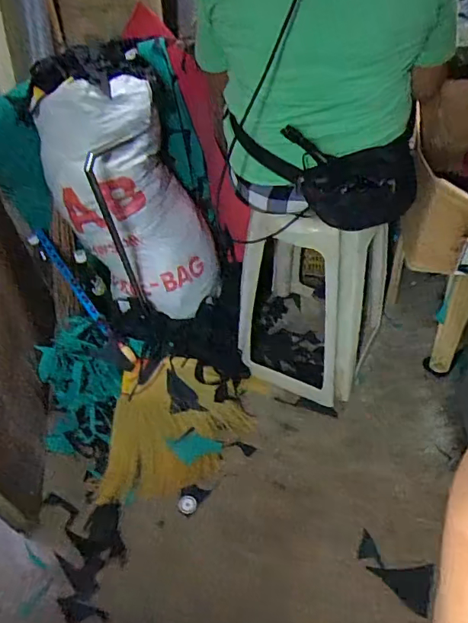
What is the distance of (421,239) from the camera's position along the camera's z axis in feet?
3.276

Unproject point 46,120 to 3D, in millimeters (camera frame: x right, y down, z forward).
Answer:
(-485, -495, 1273)

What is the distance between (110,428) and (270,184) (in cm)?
77.7

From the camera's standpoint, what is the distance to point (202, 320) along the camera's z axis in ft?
4.918

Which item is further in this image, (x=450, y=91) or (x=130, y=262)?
(x=130, y=262)

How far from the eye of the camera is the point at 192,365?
1371mm

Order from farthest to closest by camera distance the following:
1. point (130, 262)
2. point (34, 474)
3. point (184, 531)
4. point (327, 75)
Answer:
point (130, 262) > point (34, 474) > point (184, 531) > point (327, 75)

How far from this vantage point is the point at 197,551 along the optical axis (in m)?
1.097

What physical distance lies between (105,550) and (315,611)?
48.2 cm

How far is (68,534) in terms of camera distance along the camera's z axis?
1.156 metres

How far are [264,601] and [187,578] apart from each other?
0.171 meters

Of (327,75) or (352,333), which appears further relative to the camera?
(352,333)

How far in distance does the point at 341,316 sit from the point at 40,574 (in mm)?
915

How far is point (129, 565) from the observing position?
109.8 cm

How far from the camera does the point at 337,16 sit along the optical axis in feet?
2.264

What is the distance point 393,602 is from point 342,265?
72.6cm

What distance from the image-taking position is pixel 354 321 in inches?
47.87

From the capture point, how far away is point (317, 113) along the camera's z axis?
823 millimetres

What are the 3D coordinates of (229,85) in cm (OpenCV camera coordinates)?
(-0.9, -42.7, 92.8)

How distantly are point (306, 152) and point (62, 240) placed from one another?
2.887 feet

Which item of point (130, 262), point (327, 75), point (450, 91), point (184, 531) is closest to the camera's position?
point (327, 75)

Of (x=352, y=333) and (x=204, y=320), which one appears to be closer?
(x=352, y=333)

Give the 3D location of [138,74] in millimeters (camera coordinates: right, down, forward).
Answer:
(-263, -652, 1348)
